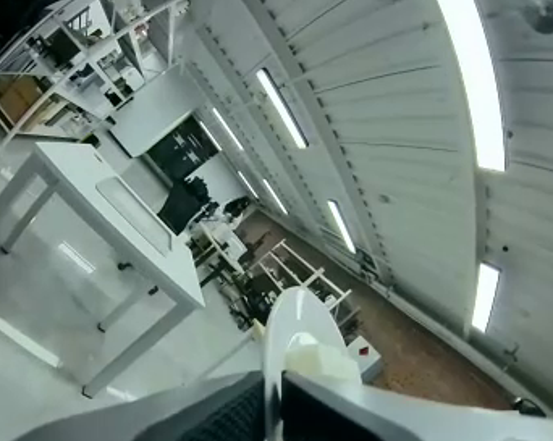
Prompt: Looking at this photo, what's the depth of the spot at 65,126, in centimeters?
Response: 203.6

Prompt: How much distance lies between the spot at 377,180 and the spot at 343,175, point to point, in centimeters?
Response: 44.6

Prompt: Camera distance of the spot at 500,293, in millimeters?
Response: 1791

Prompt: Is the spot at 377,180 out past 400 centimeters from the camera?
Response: no

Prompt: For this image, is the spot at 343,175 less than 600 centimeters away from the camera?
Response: yes

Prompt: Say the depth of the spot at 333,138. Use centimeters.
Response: 282.1

